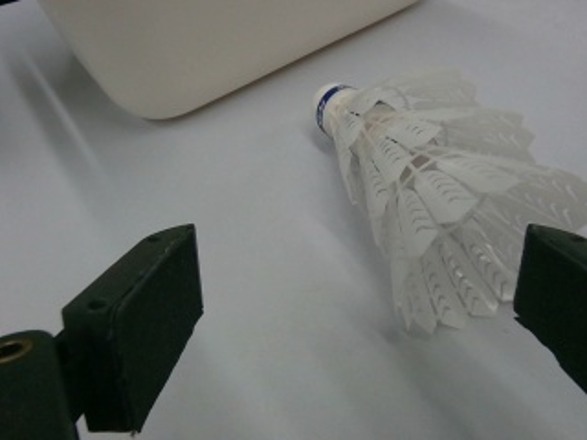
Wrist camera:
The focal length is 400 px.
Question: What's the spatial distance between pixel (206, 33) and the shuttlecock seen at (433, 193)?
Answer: About 160 mm.

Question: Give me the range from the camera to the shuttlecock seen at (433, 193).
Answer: About 92 mm.

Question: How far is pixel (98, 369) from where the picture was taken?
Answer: About 65 mm.

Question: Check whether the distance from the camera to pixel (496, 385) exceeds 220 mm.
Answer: No.

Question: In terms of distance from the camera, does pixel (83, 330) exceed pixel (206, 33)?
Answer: No.

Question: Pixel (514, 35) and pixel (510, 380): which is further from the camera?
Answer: Pixel (514, 35).

